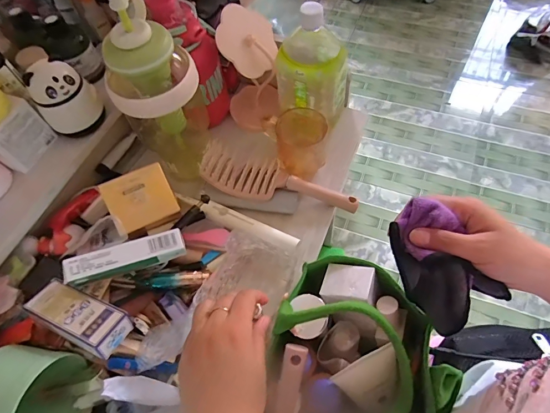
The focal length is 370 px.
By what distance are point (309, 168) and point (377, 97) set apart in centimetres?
106.4

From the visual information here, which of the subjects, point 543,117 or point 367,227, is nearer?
point 367,227

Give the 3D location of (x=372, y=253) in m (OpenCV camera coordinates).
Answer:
(0.307, 0.147, 1.145)

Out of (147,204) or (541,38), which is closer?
(147,204)

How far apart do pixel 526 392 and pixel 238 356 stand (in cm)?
19.6

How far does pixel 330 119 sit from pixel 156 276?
0.345 metres

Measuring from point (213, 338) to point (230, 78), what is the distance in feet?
1.642

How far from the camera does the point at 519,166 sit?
50.49 inches

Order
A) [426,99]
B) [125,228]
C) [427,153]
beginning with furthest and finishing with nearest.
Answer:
1. [426,99]
2. [427,153]
3. [125,228]

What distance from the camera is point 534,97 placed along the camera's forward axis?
145.6 centimetres

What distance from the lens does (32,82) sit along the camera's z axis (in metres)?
0.454

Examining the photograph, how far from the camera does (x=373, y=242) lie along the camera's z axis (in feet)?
3.831

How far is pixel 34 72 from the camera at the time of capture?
452mm

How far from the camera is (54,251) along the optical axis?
493 mm

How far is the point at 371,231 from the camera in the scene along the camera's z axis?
1198 mm

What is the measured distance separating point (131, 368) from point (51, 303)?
0.380 ft

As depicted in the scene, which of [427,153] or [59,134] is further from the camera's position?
[427,153]

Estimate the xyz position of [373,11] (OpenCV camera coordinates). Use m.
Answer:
(0.476, -0.932, 1.761)

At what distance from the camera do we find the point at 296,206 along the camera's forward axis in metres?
0.547

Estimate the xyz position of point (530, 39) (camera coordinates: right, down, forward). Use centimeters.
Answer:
(104.9, -68.4, 149.0)

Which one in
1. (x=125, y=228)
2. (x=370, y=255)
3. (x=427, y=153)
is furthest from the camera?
(x=427, y=153)

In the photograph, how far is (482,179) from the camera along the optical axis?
126.0 cm

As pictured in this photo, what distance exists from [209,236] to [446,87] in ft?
4.464
